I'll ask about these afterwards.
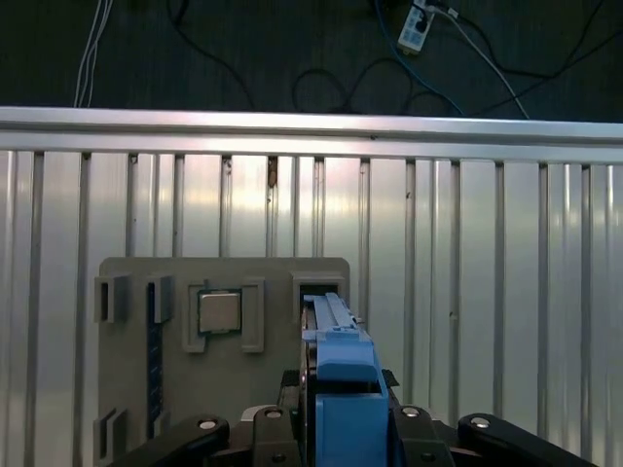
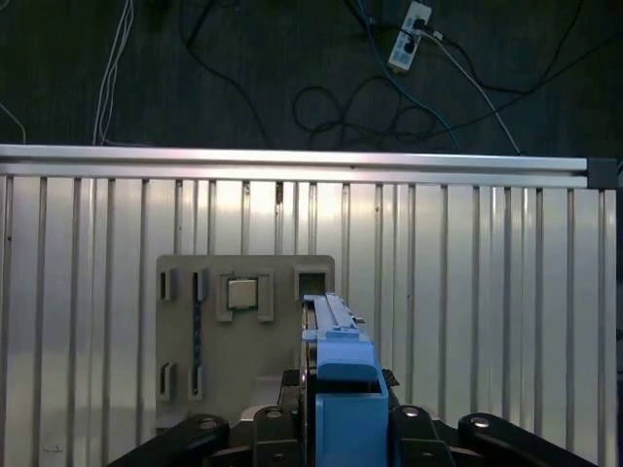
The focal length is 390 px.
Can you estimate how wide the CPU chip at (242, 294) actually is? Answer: Close to 3.3 cm.
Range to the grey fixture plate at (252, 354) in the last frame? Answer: That's 44.8 cm.
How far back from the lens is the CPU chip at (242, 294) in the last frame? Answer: I'd say 44.1 cm.
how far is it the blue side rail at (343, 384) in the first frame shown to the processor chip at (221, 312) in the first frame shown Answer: About 20.9 cm apart.
